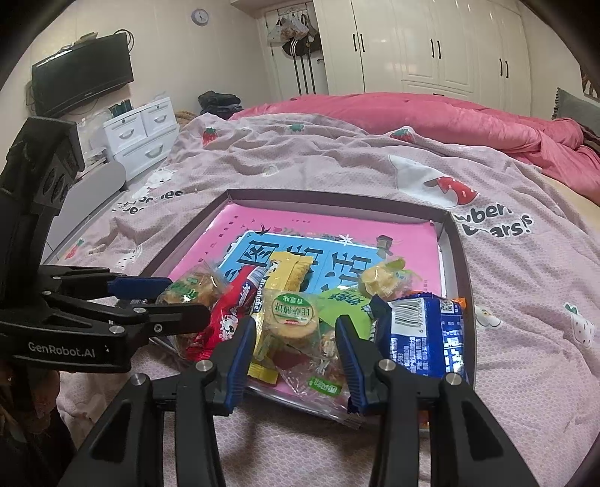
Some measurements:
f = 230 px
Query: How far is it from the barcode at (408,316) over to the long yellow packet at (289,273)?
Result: Approximately 10.5 cm.
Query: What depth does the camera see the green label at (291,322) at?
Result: Approximately 13.2 cm.
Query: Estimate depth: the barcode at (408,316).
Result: Approximately 11.1 cm.
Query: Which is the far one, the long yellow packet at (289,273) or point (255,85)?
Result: Point (255,85).
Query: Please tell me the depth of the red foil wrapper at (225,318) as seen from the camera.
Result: Approximately 14.9 cm.
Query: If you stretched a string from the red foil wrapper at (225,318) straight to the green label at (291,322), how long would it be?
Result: Approximately 4.9 cm.
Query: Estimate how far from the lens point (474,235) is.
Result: Approximately 21.3 cm.
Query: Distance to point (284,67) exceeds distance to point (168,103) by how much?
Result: Approximately 123.7 cm.
